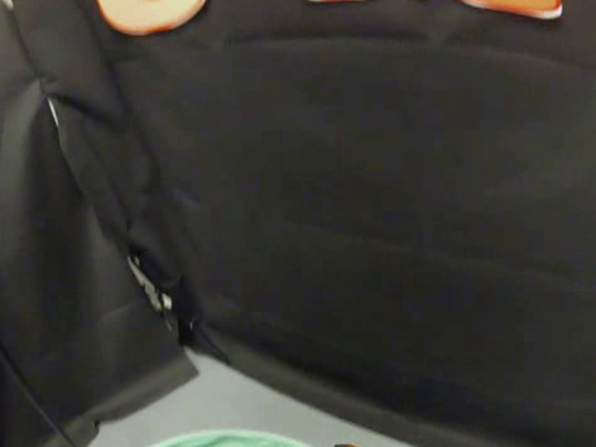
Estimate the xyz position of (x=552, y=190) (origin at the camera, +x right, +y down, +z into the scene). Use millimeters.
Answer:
(375, -73, 511)

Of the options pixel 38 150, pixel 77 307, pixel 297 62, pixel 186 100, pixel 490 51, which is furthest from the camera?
pixel 77 307

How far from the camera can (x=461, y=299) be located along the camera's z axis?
67.9 centimetres

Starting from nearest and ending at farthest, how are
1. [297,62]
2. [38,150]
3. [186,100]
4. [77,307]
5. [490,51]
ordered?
[490,51]
[297,62]
[186,100]
[38,150]
[77,307]

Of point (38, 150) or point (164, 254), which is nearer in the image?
point (38, 150)

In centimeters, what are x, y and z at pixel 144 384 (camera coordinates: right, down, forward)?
(-52.1, 62.4, 121.7)

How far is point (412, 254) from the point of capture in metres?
0.687

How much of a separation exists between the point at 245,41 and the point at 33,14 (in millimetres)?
582

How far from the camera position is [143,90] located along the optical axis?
30.05 inches

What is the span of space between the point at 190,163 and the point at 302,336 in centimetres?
52.7

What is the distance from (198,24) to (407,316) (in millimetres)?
721

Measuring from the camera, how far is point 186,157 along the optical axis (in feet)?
2.674

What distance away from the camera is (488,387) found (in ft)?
2.410

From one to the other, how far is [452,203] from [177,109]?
0.542 meters

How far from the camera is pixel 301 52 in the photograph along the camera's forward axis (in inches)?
23.03

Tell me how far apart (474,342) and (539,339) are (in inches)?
5.37

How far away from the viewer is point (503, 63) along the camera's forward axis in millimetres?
465

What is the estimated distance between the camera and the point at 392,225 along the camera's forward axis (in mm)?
680

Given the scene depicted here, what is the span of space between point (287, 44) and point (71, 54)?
20.65 inches

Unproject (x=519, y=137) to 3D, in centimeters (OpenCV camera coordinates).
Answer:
(31.6, -15.0, 50.4)

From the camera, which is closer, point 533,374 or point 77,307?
point 533,374

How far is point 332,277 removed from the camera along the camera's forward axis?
0.803m

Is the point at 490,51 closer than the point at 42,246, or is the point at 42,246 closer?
the point at 490,51
